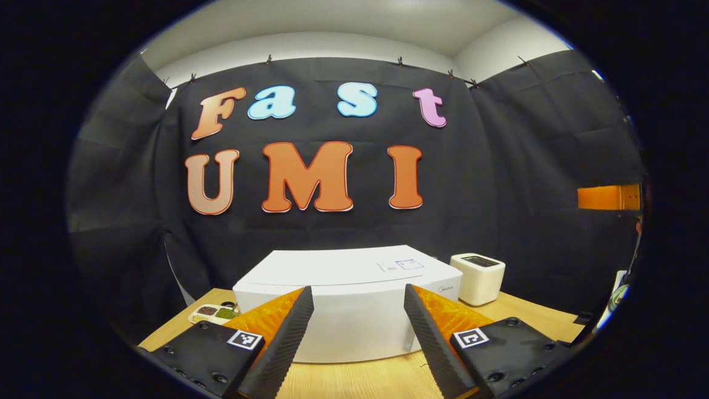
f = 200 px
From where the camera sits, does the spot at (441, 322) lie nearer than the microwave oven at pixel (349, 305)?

yes

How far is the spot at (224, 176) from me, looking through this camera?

approximately 70 centimeters

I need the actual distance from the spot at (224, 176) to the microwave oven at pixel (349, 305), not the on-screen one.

approximately 77 centimeters

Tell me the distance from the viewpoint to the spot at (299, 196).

approximately 73 centimeters

